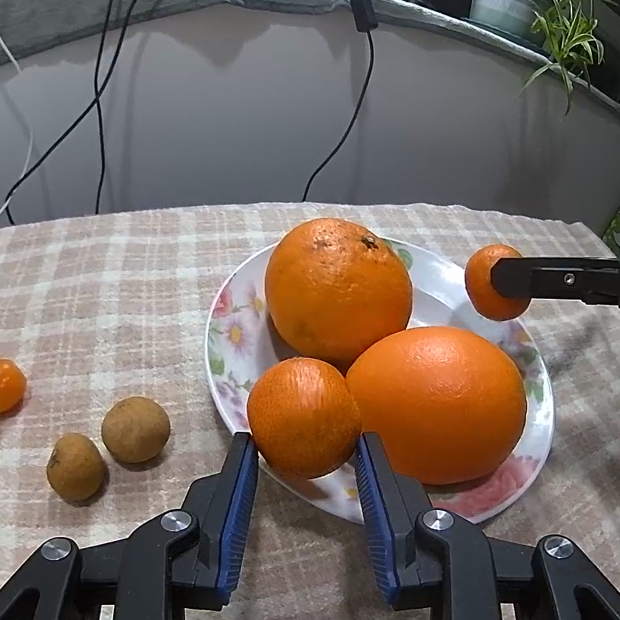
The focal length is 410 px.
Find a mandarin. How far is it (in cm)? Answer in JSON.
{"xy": [303, 416], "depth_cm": 10.5}
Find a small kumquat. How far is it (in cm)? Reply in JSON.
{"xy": [0, 387], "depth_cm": 15.0}
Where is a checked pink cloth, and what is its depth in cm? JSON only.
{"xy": [19, 298], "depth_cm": 20.6}
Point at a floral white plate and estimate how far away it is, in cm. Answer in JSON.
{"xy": [453, 291], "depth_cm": 23.9}
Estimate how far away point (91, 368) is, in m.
0.186
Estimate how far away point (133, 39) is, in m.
0.289
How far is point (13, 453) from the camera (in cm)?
14.7
